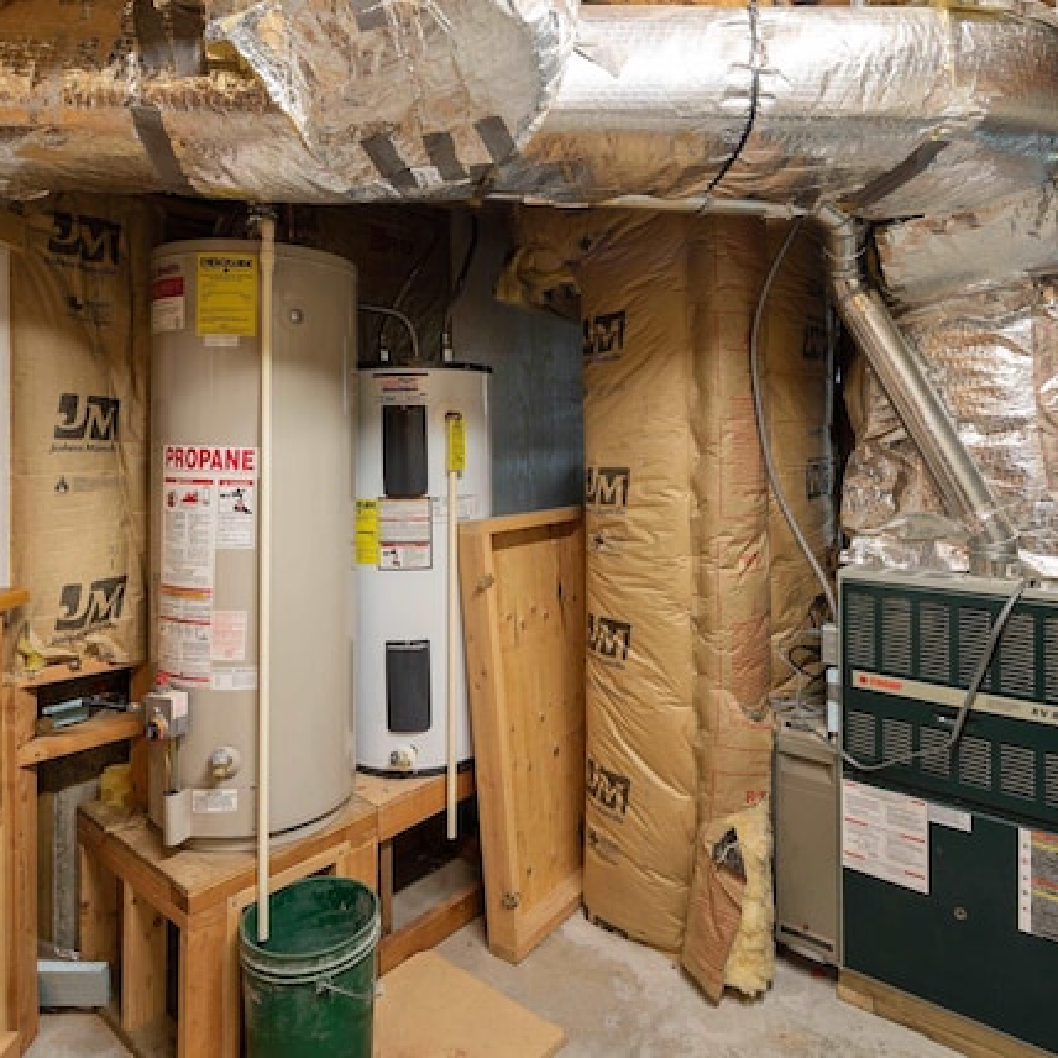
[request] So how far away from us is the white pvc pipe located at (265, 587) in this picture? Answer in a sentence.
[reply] It's 2.08 m away.
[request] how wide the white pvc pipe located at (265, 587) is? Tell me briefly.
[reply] About 0.02 m.
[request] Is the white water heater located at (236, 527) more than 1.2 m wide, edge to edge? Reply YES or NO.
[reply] NO
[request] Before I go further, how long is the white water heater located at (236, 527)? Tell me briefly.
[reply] 1.43 m.
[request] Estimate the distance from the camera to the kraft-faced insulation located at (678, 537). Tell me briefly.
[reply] Somewhere near 2.51 m.
